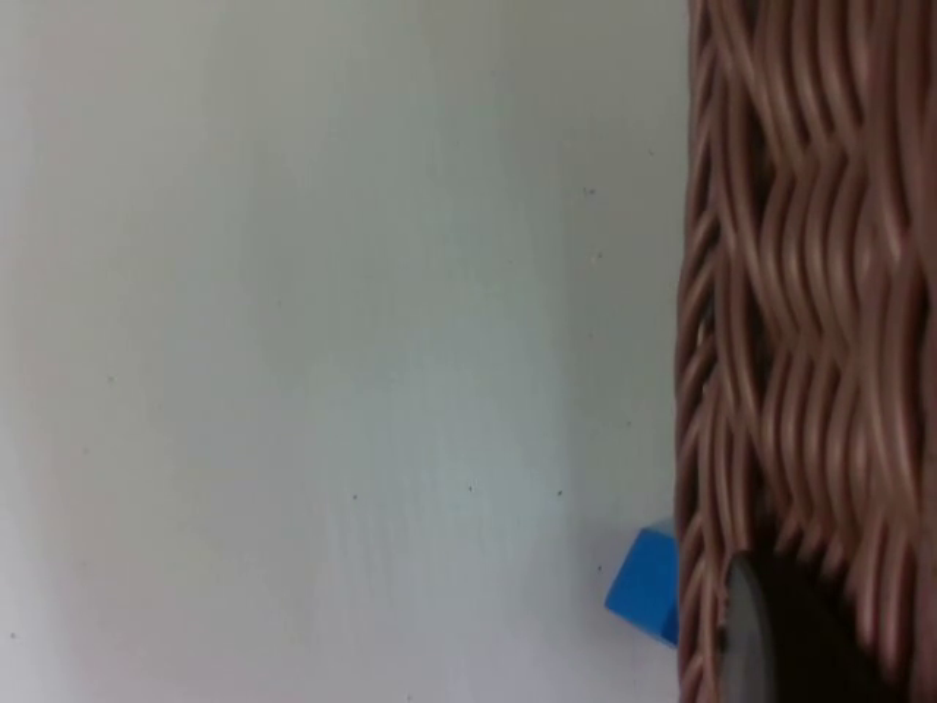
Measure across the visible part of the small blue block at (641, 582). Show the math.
Real size ≈ 3.0 cm
Opposite edges: (641, 530), (641, 629)
Size in the image = 629 - 530 = 99 px
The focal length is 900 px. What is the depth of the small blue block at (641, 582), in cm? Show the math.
Depth = focal length × real size / size in the image = 900 × 3.0 / 99 = 27.3 cm
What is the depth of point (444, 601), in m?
0.26
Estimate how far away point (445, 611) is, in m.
0.26
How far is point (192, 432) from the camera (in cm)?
22.1
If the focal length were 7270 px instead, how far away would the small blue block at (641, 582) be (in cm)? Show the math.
Depth = focal length × real size / size in the image = 7270 × 3.0 / 99 = 220.3 cm
